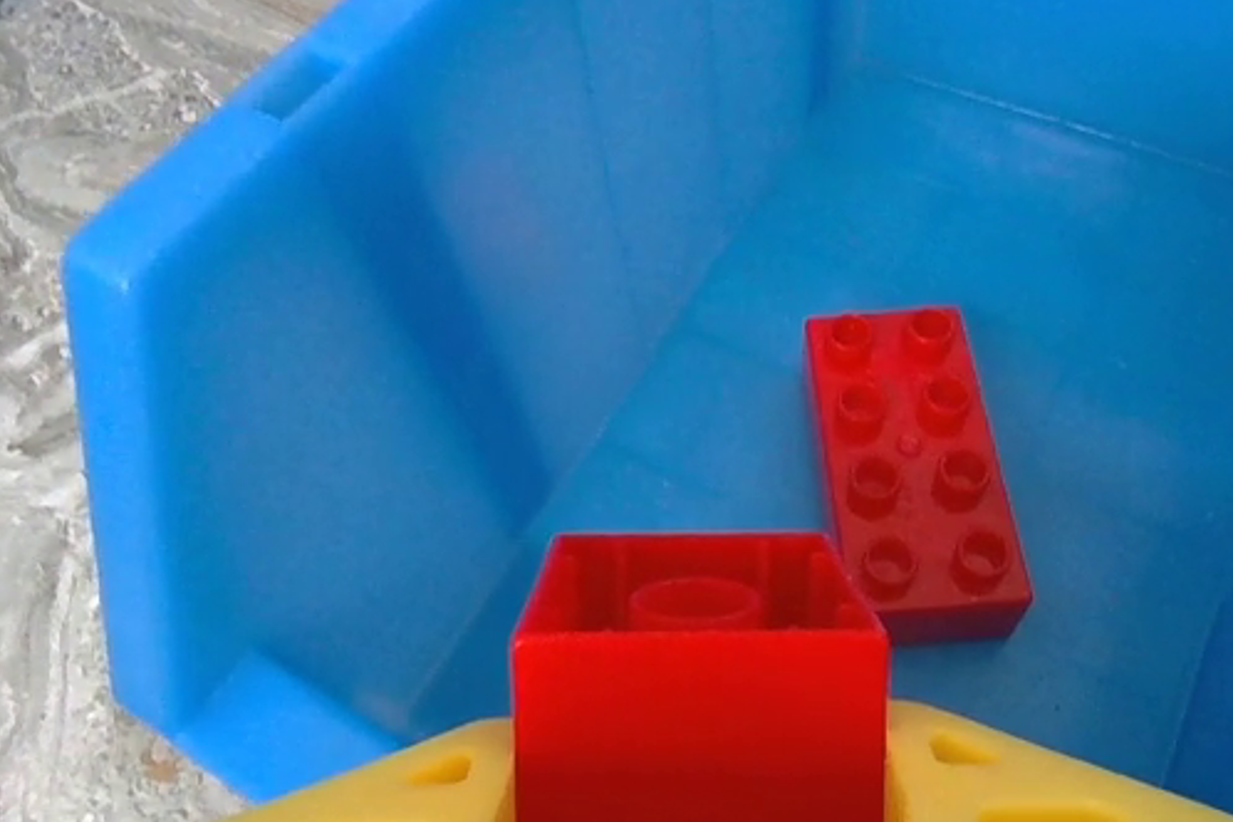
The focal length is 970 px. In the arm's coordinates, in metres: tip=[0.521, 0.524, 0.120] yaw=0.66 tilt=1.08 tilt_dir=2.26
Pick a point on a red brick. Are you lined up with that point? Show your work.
Red brick: pixel (696, 753)
Where the gripper would land if lowered vertically: (697, 760)
Error right in the image ≈ 0.001 m
Error up in the image ≈ -0.005 m
Image right, in the arm's axes = (cos(yaw), sin(yaw)) = (cos(0.66), sin(0.66)) = (0.790, 0.613)
Image up, in the arm's axes = (-sin(yaw), cos(yaw)) = (-0.613, 0.790)
Move = error right · image right + error up · image up = 0.001 · (0.790, 0.613) + (-0.005) · (-0.613, 0.790) = (0.004, -0.003) m
Goal = tip + move = (0.521, 0.524) + (0.004, -0.003) = (0.525, 0.521) m
Length of the move = √(0.004² + (-0.003)²) = 0.005 m
Lined up (within 0.02 m)? 0.005 < 0.02, so yes
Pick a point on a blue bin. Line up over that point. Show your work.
Blue bin: pixel (263, 370)
Where the gripper would land if lowered vertically: (697, 760)
Error right in the image ≈ -0.049 m
Error up in the image ≈ 0.042 m
Image right, in the arm's axes = (cos(yaw), sin(yaw)) = (cos(0.66), sin(0.66)) = (0.790, 0.613)
Image up, in the arm's axes = (-sin(yaw), cos(yaw)) = (-0.613, 0.790)
Move = error right · image right + error up · image up = -0.049 · (0.790, 0.613) + 0.042 · (-0.613, 0.790) = (-0.064, 0.003) m
Goal = tip + move = (0.521, 0.524) + (-0.064, 0.003) = (0.457, 0.527) m
Length of the move = √((-0.064)² + 0.003²) = 0.064 m
Lined up before moving (within 0.02 m)? 0.064 ≥ 0.02, so no
